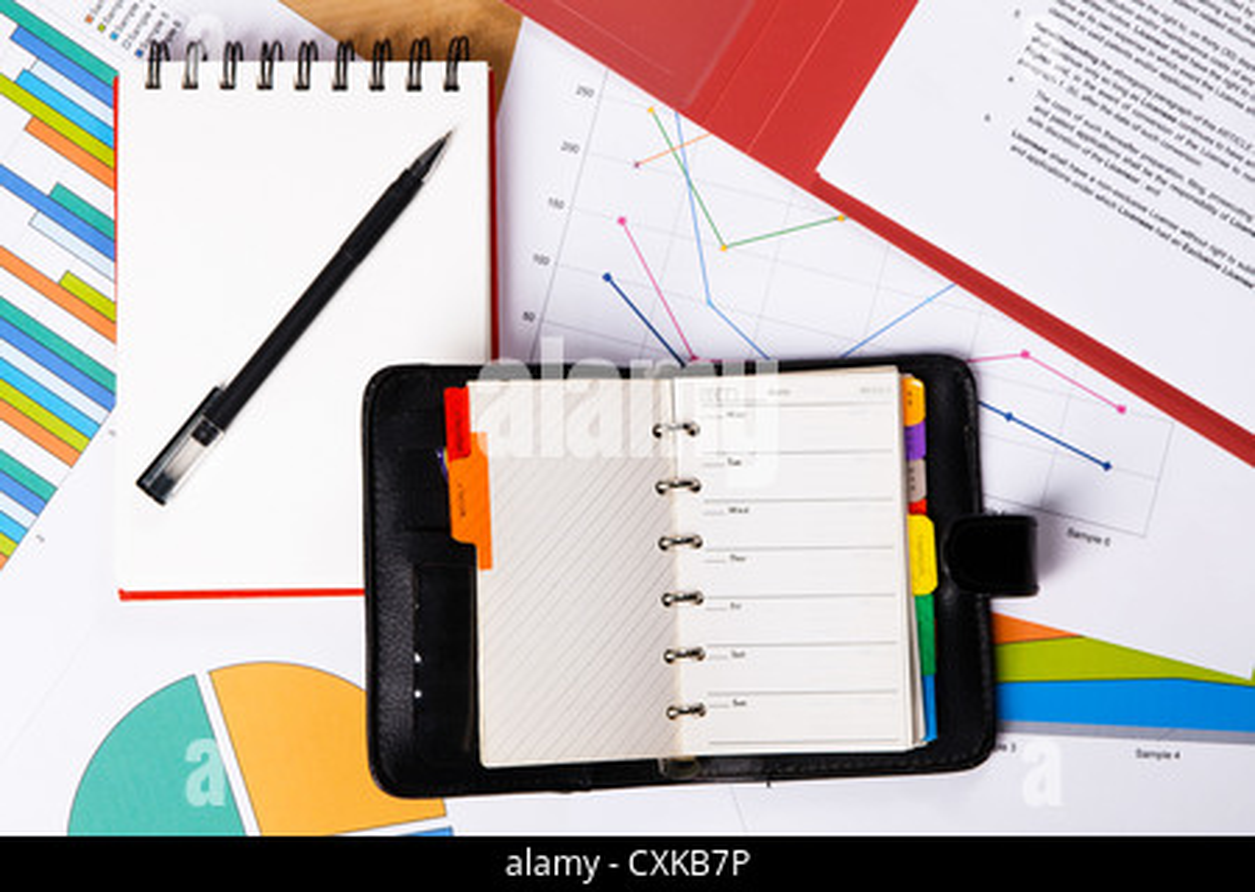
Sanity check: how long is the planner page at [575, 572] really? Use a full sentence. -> Measured end to end, the planner page at [575, 572] is approximately 0.117 meters.
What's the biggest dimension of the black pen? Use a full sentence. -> Judging from the image, the black pen is about 0.153 meters long.
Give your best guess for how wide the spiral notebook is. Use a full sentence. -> The true width of the spiral notebook is 0.124 meters.
